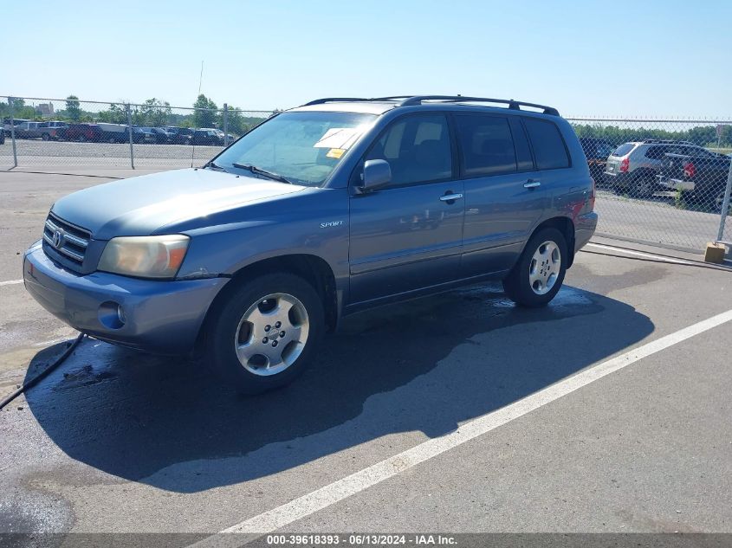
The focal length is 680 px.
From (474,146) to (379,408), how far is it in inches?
97.6

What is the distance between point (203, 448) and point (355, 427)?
2.90 feet

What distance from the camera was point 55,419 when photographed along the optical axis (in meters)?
3.96

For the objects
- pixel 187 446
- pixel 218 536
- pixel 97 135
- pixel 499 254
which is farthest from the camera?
pixel 97 135

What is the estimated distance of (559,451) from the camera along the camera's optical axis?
12.5ft

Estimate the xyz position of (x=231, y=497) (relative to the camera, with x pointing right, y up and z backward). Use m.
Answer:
(-0.64, -1.07, -3.26)

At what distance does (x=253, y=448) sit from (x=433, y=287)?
7.40ft

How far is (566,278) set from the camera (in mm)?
7875

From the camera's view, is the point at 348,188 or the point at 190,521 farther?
the point at 348,188

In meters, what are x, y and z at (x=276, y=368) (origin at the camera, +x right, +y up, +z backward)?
(-0.58, -0.62, -4.44)

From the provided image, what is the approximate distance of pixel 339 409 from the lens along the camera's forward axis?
4.23 m

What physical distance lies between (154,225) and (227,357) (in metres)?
0.89

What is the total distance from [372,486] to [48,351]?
2.90m

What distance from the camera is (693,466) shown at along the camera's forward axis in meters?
3.70

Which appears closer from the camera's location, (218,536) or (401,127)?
(218,536)

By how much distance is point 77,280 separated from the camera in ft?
13.1

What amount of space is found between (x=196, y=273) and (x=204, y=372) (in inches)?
42.3

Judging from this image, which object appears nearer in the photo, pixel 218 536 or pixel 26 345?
pixel 218 536

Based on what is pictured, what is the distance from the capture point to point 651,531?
10.2ft

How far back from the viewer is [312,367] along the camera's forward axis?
4898mm

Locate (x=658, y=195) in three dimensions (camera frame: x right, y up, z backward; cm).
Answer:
(786, 212, -1828)

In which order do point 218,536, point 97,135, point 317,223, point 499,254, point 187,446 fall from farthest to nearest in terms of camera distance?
point 97,135
point 499,254
point 317,223
point 187,446
point 218,536

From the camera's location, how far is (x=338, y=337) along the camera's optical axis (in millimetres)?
5570
